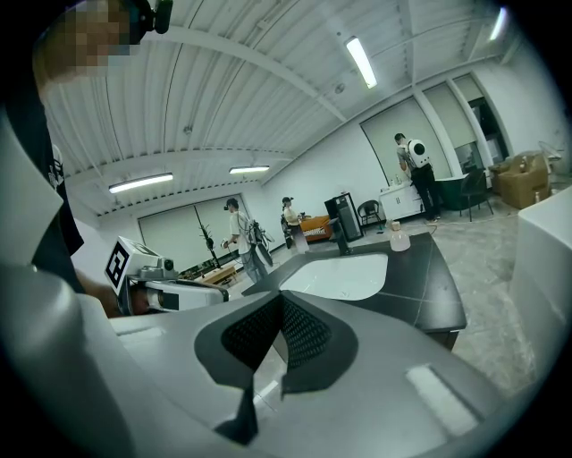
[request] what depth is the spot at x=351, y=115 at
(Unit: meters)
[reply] about 2.430 m
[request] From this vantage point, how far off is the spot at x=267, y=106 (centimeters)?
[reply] about 175.3 cm
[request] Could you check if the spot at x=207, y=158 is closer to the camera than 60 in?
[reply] no
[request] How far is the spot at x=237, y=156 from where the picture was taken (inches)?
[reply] about 104.9 in
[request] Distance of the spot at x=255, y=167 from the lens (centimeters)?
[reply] about 316.4 cm
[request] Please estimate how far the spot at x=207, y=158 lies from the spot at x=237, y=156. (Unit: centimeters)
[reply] about 65.4 cm
